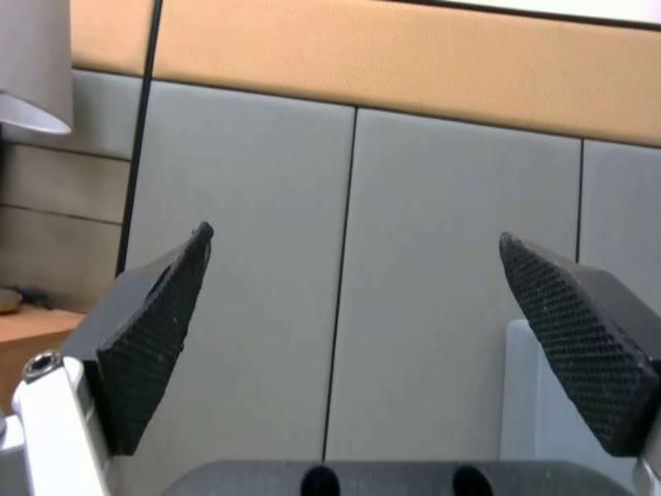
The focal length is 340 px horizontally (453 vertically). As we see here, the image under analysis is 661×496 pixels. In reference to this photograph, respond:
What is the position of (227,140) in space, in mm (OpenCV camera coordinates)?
(-256, -205, 831)

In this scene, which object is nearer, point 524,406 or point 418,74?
point 524,406

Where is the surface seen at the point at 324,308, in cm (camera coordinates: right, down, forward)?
(-1.4, 10.2, 79.4)

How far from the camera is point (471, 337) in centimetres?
76.3

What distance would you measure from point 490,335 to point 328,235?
408 mm

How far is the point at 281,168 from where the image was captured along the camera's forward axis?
0.82 m

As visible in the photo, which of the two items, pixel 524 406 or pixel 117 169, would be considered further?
pixel 117 169

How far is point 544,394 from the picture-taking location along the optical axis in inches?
23.47

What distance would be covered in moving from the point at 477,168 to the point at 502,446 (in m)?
0.46

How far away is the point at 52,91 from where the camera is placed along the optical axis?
70.3cm

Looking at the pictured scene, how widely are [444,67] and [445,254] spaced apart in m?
0.34

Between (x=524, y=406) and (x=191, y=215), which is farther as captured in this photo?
(x=191, y=215)

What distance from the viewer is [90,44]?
859 mm

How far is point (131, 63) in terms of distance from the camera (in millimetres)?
850

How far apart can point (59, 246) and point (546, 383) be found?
112.1cm

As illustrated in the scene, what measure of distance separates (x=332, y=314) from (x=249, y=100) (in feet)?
1.46

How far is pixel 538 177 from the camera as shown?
30.41 inches

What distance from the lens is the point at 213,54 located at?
2.753 ft

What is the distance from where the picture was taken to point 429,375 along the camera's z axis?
2.514ft

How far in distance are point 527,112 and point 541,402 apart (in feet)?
1.62

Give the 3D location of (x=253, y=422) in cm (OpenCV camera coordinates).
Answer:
(-18.3, 30.2, 79.0)
